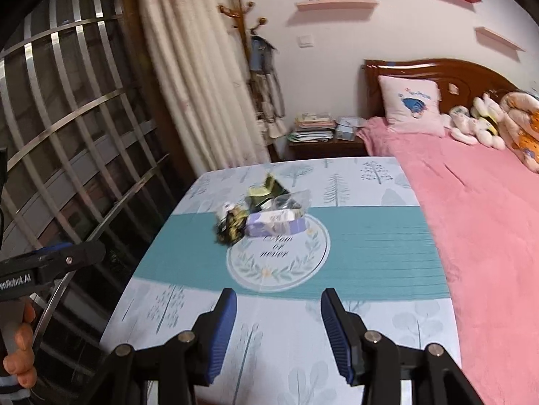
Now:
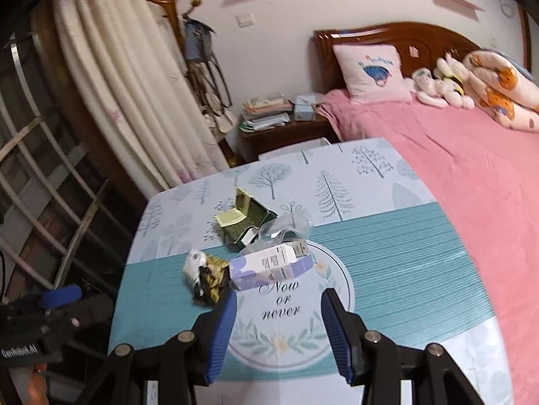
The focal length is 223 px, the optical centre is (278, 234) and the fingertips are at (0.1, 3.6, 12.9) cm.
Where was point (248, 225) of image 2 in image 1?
[269, 197]
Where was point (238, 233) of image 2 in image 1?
[261, 201]
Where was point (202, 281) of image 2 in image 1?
[226, 221]
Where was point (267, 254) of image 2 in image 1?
[275, 214]
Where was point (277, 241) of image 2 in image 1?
[284, 207]
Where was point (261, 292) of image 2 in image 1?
[265, 240]
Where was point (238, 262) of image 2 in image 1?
[254, 216]
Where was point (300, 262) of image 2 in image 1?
[295, 222]
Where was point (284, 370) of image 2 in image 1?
[263, 290]
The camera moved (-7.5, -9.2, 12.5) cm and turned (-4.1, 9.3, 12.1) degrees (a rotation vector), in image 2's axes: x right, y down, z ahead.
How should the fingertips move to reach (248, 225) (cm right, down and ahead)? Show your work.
Same point in image 1: (269, 197)
Lens distortion: small
Without the rotation = (269, 197) rotated by (4.1, -9.3, -12.1) degrees = (222, 186)
Parallax in y = 186 - 225 = -39 px
Pixels from centre = 186 - 234 = -48 px
Depth = (focal length * move down - pixels from centre * move ahead) / parallax = (223 * (-9.2) - (-48) * 12.5) / (-39) = (-2051.6 - (-600)) / (-39) = -1451.6 / (-39) = 37.2 cm
Right of the camera = (x - centre x) * depth / focal length = (248 - 278) * 37.2 / 223 = -5.0 cm
Down from the camera = (y - centre y) * depth / focal length = (225 - 234) * 37.2 / 223 = -1.5 cm
Offset = (right, down, depth) - fingertips = (-5.0, -1.5, 37.2) - (0.1, 3.6, 12.9) = (-5.1, -5.1, 24.3) cm
Between the fingers? no
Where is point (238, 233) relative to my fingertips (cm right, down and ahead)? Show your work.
Same point in image 1: (261, 201)
Lens distortion: small
Without the rotation = (261, 201) rotated by (4.1, -9.3, -12.1) degrees = (215, 192)
Parallax in y = 192 - 233 = -41 px
Pixels from centre = 192 - 234 = -42 px
Depth = (focal length * move down - pixels from centre * move ahead) / parallax = (223 * (-9.2) - (-42) * 12.5) / (-41) = (-2051.6 - (-525)) / (-41) = -1526.6 / (-41) = 37.2 cm
Right of the camera ≈ -6.8 cm
Down from the camera ≈ -0.3 cm
Offset = (right, down, depth) - fingertips = (-6.8, -0.3, 37.2) - (0.1, 3.6, 12.9) = (-6.9, -3.9, 24.3) cm
Between the fingers? no
